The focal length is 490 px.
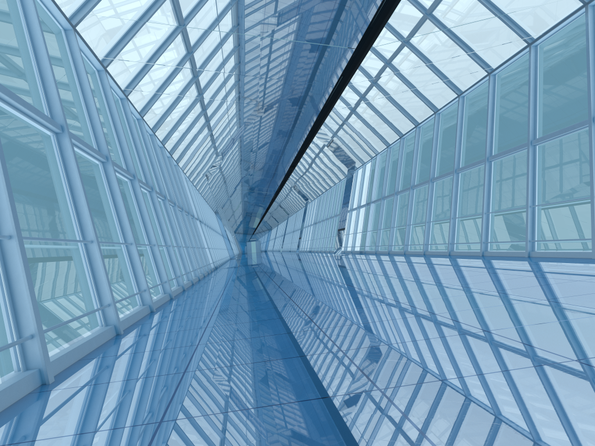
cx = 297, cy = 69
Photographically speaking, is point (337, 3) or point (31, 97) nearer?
point (337, 3)

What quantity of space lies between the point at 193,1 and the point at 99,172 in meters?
18.1

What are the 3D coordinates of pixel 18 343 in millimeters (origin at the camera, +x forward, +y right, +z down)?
(3071, -1739, 1710)

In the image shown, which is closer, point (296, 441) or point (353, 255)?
point (296, 441)

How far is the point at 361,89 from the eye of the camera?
10.5 m

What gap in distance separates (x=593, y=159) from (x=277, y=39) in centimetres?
573

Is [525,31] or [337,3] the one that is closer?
[337,3]

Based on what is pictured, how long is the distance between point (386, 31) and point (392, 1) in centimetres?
76

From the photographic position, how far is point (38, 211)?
24.7 m

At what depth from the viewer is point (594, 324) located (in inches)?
127

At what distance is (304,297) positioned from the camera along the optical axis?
6.66 metres

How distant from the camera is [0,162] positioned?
359 cm

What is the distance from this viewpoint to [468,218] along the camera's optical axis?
32.0 meters

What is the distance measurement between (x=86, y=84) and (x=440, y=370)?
6933 millimetres

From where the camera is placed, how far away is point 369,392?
230 centimetres

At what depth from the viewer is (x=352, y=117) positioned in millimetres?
13117

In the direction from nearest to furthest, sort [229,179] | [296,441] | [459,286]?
[296,441] < [459,286] < [229,179]

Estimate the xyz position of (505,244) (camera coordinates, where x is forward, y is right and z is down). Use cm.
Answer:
(3215, 1358, 1141)

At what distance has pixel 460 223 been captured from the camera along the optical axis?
31627mm

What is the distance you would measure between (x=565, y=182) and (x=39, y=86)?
1985 inches

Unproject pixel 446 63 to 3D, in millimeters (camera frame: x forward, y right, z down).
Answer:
(10601, 3212, -134)

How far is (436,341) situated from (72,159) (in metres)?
4.25

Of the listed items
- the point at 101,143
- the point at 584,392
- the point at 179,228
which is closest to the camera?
the point at 584,392
